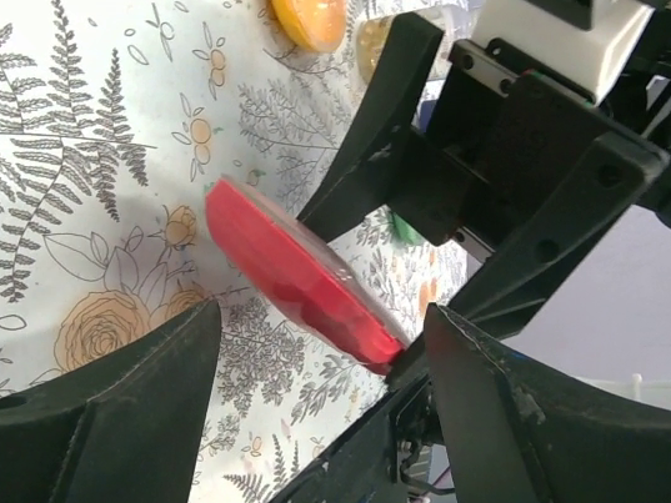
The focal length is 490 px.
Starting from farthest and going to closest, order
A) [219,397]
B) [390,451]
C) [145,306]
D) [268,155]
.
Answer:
[390,451], [268,155], [219,397], [145,306]

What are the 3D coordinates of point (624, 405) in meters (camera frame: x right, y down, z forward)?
(0.045, 0.024, 0.076)

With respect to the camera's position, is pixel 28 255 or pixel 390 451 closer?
pixel 28 255

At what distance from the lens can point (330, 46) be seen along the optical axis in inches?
11.19

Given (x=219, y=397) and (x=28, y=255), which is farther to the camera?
(x=219, y=397)

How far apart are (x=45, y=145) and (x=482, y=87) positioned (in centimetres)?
16.8

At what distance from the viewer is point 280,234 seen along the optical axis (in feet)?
0.477

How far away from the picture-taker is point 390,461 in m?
0.451

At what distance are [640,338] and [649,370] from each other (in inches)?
1.81

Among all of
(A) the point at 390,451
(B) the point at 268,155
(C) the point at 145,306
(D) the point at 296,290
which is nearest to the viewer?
(D) the point at 296,290

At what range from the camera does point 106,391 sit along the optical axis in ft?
0.264

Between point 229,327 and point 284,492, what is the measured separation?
124mm

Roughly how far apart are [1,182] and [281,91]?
0.537 ft

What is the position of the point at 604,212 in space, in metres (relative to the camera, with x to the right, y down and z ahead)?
(0.092, -0.013, 0.168)

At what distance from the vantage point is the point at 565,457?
6.2cm

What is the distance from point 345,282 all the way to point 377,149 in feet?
0.312

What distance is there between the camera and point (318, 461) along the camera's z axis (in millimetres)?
327

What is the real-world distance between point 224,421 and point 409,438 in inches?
11.78

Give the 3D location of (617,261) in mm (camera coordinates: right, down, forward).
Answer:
(399, 14, 695)

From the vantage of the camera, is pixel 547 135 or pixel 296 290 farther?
pixel 547 135

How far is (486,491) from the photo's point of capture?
9.2 cm

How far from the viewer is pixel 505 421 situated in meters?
0.082

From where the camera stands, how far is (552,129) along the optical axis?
0.187 metres
